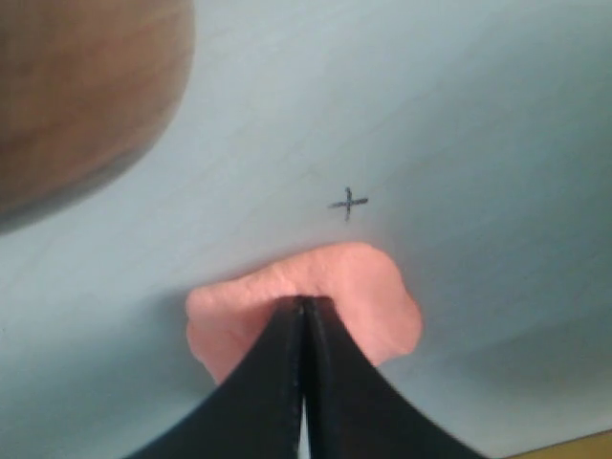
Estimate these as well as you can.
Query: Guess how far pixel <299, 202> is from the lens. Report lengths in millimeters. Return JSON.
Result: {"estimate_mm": 105}
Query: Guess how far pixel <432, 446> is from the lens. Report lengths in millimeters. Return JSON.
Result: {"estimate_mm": 61}
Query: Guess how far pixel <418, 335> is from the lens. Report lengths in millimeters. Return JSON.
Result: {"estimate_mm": 114}
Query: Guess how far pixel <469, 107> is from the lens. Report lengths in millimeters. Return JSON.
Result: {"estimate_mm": 98}
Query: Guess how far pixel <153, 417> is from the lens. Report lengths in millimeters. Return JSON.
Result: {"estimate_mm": 126}
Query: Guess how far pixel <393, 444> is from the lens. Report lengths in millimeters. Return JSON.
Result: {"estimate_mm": 61}
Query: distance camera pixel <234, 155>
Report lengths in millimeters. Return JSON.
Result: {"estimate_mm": 102}
